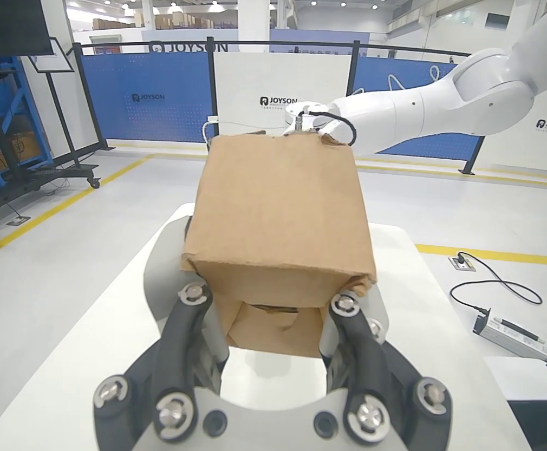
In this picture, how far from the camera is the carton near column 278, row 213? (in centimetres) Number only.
9.6
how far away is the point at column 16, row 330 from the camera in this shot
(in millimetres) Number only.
997
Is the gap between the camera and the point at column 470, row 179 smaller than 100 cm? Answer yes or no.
no
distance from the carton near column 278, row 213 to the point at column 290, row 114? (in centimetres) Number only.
39.8
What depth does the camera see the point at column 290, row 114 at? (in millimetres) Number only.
448
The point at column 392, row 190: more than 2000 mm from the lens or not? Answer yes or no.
yes
